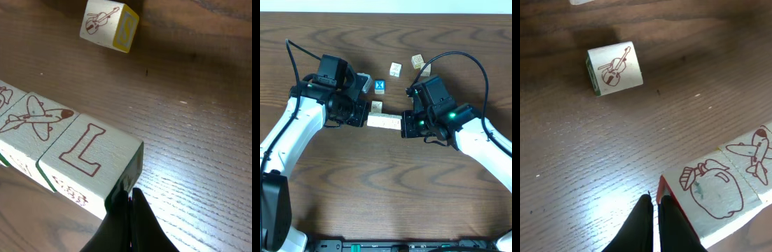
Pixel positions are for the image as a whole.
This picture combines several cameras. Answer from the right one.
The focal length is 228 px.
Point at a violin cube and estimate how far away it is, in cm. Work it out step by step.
Position in the image: (614, 68)
Edges: (607, 46), (619, 90)
Span in pixels = √((619 - 607)² + (90 - 46)²) = 46 px
True span ≈ 2.9 cm
Distance from the camera = focal length · true span / span in pixels = 228 · 2.9 / 46 = 14.4 cm
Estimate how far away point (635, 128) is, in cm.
18.9
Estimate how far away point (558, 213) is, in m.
0.173
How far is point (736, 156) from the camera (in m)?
0.099
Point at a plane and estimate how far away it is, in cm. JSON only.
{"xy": [756, 155], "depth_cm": 10.0}
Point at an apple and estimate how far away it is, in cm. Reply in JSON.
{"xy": [718, 192], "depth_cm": 8.8}
